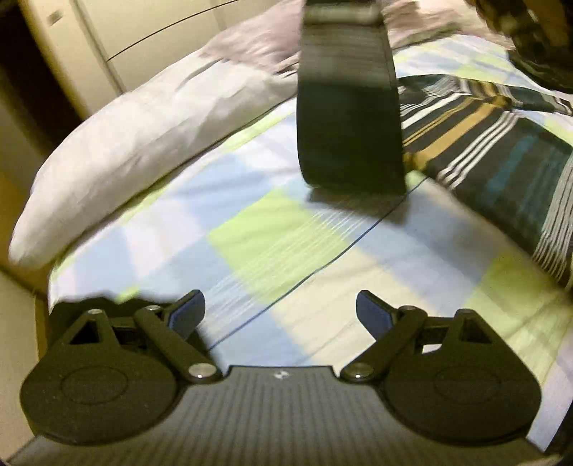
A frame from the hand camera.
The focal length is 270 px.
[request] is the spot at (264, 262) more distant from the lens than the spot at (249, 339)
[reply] Yes
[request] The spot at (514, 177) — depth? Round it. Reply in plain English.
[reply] The spot at (514, 177) is at a depth of 35 cm.
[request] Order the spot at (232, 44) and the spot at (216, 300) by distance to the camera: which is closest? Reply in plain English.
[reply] In the depth comparison of the spot at (232, 44) and the spot at (216, 300), the closer one is the spot at (216, 300).
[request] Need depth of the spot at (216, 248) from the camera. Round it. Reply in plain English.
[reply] Relative to the camera, the spot at (216, 248) sits at a depth of 41 cm.
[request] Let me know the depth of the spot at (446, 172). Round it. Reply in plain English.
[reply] From the lens, the spot at (446, 172) is about 39 cm away.
